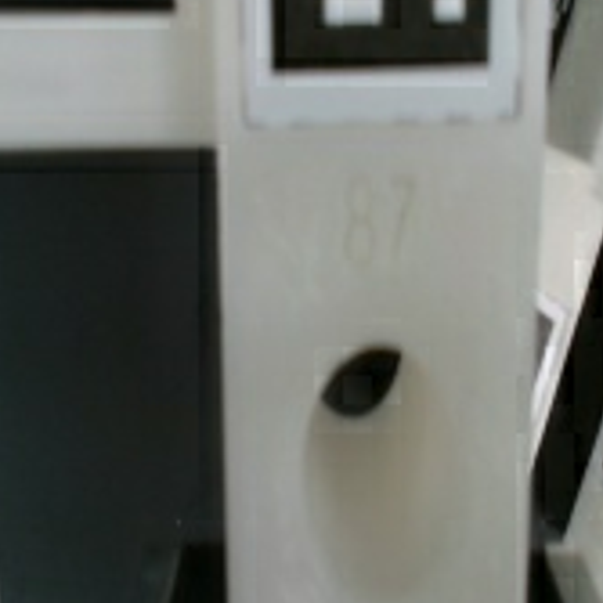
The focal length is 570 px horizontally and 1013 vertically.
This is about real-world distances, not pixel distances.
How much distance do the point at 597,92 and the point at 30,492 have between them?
0.169 meters

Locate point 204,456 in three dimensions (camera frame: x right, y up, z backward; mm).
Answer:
(-31, -28, -183)

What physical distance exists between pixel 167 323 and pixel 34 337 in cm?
3.9

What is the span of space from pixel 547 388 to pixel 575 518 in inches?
2.07

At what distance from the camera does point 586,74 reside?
11.7cm

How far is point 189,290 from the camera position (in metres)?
0.176

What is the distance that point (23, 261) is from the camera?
17.2 centimetres

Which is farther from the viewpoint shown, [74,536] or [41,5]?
[74,536]

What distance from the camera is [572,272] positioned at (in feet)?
0.498

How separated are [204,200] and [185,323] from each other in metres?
0.022

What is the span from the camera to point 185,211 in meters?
0.172

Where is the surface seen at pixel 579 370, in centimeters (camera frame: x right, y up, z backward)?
(9.2, -1.3, -18.6)

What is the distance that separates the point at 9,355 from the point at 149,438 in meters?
0.043

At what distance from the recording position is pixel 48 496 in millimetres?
182

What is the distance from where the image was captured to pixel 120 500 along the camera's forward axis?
0.603 feet

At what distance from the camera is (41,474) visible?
0.595 ft

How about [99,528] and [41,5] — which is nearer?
[41,5]

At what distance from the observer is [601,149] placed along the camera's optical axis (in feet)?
0.359

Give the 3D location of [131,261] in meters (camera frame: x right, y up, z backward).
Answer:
(-0.051, 0.007, -0.173)

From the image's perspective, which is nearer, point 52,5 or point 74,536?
point 52,5
